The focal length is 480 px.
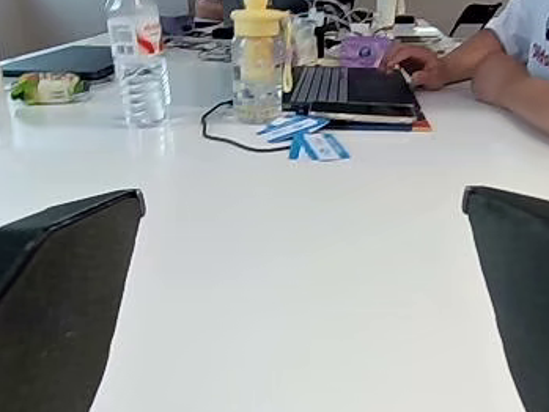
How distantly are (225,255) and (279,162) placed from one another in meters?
0.18

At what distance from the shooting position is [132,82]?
25.97 inches

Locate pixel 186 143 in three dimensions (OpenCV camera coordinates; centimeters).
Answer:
(-10.7, -7.7, 59.0)

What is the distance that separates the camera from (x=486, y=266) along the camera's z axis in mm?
94

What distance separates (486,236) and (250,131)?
545mm

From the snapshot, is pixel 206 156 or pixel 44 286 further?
pixel 206 156

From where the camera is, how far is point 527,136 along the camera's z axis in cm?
59.3

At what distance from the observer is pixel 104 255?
89mm

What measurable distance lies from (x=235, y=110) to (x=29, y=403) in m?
0.63

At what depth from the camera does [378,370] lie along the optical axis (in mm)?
280

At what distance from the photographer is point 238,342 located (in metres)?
0.30

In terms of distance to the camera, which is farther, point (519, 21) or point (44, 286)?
point (519, 21)

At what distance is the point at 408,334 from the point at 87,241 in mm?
261

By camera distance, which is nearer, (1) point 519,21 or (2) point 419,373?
(2) point 419,373

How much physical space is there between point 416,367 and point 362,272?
90 millimetres

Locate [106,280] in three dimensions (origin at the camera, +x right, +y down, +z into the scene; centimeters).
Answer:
(-3.0, 1.3, 9.0)

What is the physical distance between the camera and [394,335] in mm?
303

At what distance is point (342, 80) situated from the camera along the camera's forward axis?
811 mm

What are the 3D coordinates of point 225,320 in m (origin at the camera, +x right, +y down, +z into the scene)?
(-0.031, 0.074, 0.321)

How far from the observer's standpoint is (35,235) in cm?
7.2

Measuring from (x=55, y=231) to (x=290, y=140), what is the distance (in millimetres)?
530

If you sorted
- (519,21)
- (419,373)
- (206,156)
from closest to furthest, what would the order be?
1. (419,373)
2. (206,156)
3. (519,21)

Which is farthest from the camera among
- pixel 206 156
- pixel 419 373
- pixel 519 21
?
pixel 519 21
